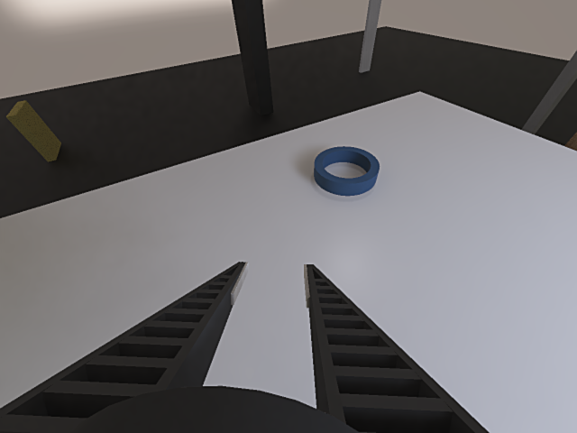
How far do you have to raise or lower the gripper, in its own frame, to point straight at the roll of tape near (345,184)?
0.035 m up
What left-right shift would put the TCP in line with the roll of tape?
0.086 m to the right
How much should the hand move in the plane normal to the approach direction to point right at point (35,324)?
0.263 m to the left, then 0.102 m down
Is moving up or moving down in the wrist cam view what aims the gripper at point (371,141)?
Up
L/R offset to point (184,221) from the tips?
0.148 m to the left
Tell me whether point (371,141) is left or right of the end effector.
Right
What distance separates the roll of tape from the camera?
0.348 m
